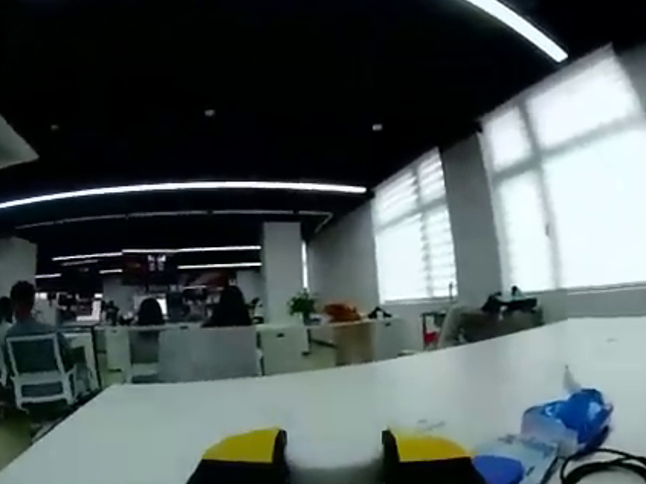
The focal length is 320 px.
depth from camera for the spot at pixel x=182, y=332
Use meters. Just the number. 1.402
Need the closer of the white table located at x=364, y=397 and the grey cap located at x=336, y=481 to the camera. grey cap
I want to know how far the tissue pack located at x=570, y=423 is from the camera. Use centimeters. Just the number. 27.3
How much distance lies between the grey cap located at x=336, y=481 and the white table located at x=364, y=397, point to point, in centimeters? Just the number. 66.5
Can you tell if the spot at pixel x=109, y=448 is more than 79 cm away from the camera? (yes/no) no
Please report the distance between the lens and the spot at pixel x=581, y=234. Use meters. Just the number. 1.937
